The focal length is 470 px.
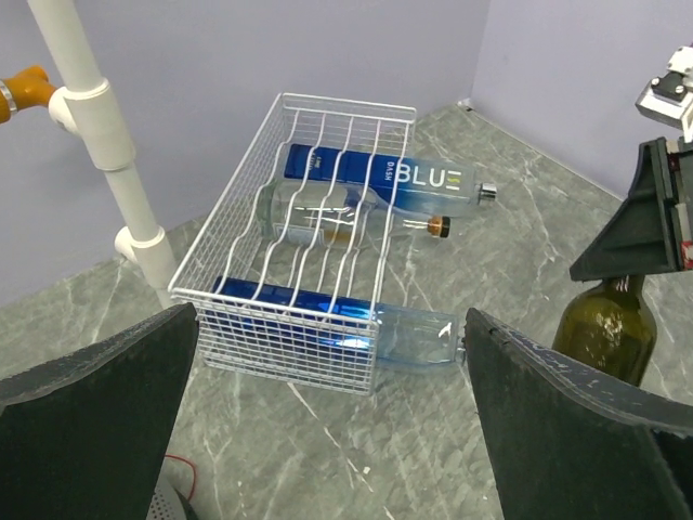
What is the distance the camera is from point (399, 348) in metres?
0.49

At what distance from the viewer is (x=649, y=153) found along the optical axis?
1.163 ft

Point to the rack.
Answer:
(308, 255)

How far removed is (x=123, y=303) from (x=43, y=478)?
0.59m

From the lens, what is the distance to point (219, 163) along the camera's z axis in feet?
2.27

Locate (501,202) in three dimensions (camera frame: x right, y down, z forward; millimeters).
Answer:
(248, -92, 745)

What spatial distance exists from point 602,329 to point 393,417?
23.4cm

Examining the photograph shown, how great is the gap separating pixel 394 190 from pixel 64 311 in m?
0.47

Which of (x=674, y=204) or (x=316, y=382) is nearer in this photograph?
(x=674, y=204)

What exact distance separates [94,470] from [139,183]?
0.36 meters

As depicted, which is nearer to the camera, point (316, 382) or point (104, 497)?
point (104, 497)

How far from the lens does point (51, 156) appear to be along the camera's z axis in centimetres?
54.6

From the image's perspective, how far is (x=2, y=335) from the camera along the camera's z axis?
578 mm

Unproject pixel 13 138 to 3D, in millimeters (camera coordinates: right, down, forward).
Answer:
(-368, -134, 513)

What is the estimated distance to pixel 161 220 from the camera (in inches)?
27.00

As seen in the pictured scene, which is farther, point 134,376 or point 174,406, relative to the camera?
point 174,406

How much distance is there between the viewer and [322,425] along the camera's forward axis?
1.654 ft

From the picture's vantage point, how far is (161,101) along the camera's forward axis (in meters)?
0.59
